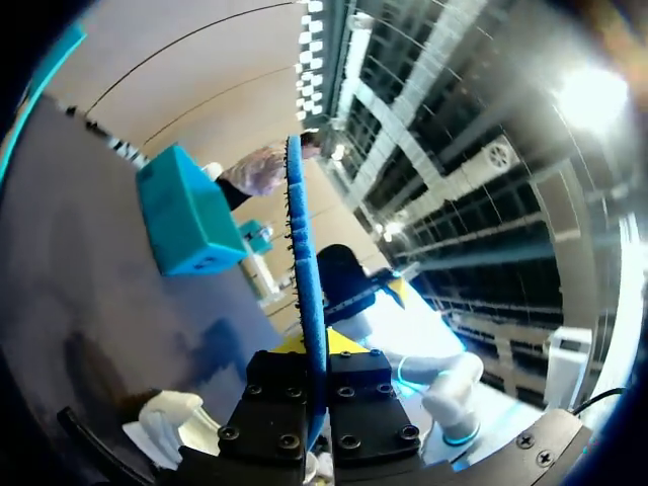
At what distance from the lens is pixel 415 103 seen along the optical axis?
3.39 meters

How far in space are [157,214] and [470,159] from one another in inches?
186.87

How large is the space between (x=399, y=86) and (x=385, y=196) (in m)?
3.46

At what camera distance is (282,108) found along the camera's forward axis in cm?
200.9

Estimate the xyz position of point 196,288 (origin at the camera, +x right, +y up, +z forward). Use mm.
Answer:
(-345, -110, 510)

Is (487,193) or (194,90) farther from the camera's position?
(487,193)

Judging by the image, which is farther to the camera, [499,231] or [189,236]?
[499,231]

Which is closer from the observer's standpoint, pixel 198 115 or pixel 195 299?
pixel 195 299

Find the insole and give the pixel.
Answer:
[305,303]

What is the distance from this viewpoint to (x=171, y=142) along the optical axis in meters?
1.54

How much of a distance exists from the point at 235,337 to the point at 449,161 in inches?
200.27

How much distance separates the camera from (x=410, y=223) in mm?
5798

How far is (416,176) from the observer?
15.792 ft

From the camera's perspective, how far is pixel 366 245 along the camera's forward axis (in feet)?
8.02

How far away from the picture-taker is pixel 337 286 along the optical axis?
0.31m

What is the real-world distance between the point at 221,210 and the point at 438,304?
7.39 metres

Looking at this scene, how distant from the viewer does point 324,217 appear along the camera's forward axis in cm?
258.0

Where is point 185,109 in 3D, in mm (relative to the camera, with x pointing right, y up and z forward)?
(-1206, 1221, 1308)
